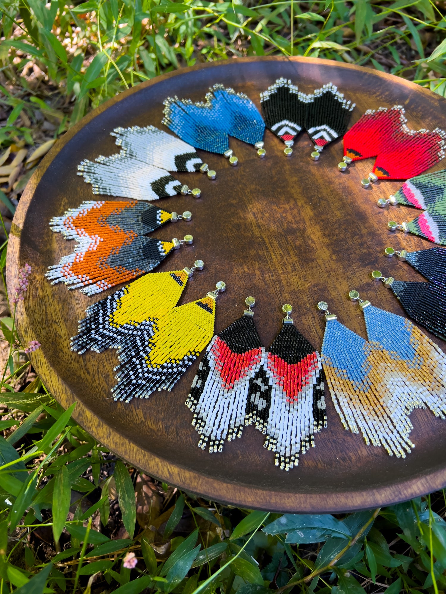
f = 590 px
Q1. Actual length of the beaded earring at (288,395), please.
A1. 8.2 cm

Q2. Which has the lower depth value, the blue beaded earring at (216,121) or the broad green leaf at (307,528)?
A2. the broad green leaf

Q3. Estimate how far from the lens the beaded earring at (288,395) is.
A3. 30.0 cm

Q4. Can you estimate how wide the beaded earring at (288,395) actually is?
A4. 3.8 cm

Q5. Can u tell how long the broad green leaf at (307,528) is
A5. 4.2 cm

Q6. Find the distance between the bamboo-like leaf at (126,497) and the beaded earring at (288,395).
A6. 9.9 cm

